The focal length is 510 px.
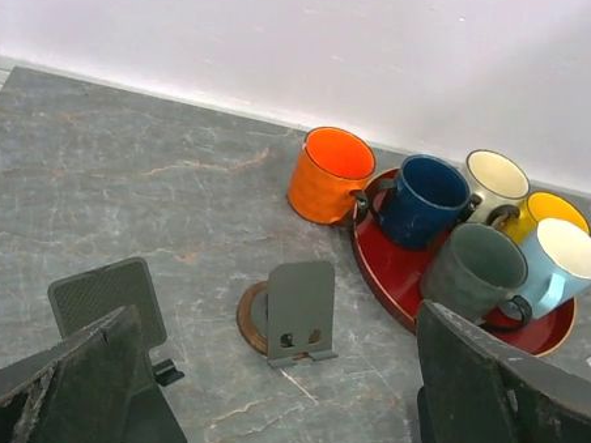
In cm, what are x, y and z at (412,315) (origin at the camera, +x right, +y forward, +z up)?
(13.1, 57.3, -10.6)

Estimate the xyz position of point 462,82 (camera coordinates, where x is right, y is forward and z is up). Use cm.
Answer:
(23.6, 74.2, 19.5)

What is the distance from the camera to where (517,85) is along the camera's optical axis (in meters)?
0.747

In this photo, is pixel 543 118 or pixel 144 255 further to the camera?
pixel 543 118

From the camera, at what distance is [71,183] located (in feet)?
1.857

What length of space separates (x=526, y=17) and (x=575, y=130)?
0.731 ft

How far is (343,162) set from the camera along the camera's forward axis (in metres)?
0.625

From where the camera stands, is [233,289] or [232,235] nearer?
[233,289]

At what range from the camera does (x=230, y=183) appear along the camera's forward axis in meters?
0.638

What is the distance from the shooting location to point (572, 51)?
0.711 metres

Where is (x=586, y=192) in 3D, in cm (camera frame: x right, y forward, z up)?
(49.8, 88.7, 4.9)

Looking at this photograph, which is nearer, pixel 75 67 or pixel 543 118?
pixel 75 67

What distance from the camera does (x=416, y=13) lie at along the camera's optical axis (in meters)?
0.670

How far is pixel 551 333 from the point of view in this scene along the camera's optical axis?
0.609 meters

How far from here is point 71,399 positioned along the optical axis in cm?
9.9

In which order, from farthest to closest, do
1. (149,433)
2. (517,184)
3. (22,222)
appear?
(517,184) → (22,222) → (149,433)

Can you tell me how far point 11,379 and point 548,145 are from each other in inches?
34.48

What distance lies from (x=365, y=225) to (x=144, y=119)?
31.7 cm

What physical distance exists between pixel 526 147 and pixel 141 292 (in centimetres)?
68.7

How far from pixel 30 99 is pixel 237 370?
431 millimetres

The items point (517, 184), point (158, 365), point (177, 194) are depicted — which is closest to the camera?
point (158, 365)

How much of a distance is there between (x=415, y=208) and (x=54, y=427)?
1.757ft

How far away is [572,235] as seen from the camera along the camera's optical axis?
22.40 inches
